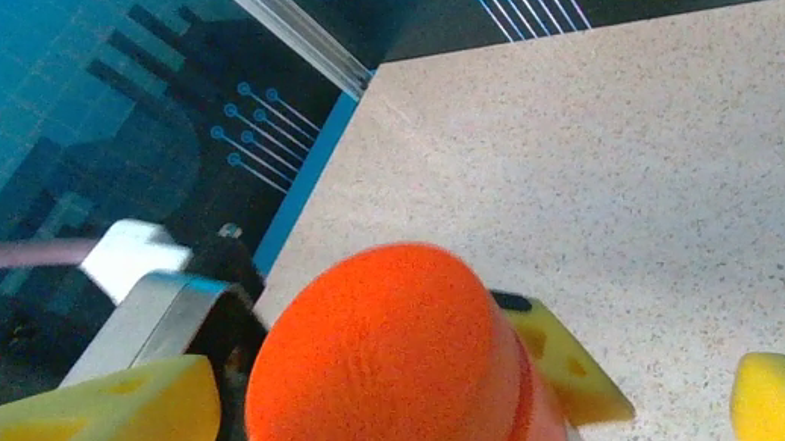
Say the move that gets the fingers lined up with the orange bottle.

The move is 0.5 inches left and 0.2 inches down.

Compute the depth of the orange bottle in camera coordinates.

It's 3.8 inches away.

